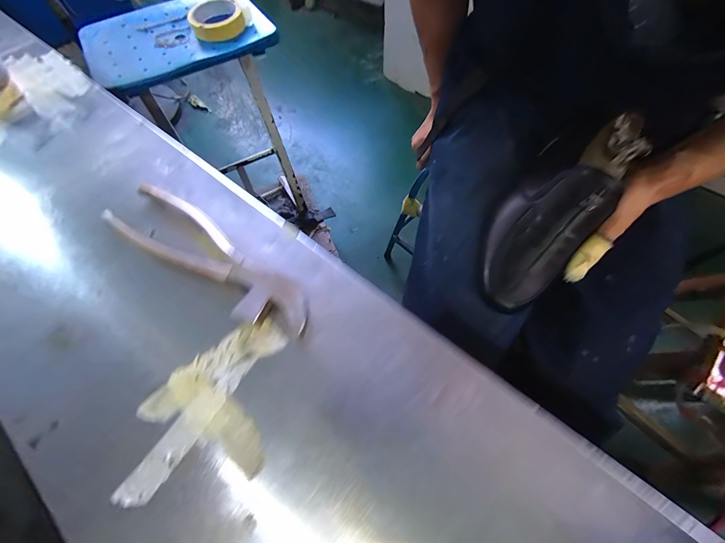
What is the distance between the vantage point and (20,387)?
20.6cm

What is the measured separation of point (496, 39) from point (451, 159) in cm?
14.7

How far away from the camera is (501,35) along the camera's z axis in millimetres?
381

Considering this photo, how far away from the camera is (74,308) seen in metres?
0.23

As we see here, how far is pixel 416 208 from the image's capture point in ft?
2.64

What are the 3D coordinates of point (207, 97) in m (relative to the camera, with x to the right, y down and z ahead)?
(-0.720, -0.807, 1.428)

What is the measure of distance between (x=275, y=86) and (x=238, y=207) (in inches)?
59.62

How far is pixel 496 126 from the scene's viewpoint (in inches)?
15.59

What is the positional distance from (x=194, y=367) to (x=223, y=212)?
0.14 metres

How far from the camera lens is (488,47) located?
39.3cm

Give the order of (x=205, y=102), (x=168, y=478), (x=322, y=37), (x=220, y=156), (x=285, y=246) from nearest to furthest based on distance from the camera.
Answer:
(x=168, y=478)
(x=285, y=246)
(x=220, y=156)
(x=205, y=102)
(x=322, y=37)

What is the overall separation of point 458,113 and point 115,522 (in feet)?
1.74

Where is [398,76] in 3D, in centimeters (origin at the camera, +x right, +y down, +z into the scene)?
(16.3, -87.6, 137.9)

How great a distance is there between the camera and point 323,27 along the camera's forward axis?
1.72m

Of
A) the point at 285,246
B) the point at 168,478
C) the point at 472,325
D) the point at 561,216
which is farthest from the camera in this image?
the point at 472,325

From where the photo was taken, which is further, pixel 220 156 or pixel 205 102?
pixel 205 102

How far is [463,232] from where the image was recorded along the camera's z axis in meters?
0.40

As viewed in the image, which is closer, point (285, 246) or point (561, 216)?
point (285, 246)

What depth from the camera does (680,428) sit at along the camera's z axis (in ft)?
2.30

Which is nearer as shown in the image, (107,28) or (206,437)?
(206,437)

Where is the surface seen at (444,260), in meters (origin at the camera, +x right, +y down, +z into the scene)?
(0.113, -0.015, 0.425)

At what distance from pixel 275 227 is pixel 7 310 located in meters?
0.21

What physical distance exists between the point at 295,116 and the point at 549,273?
1.38 m
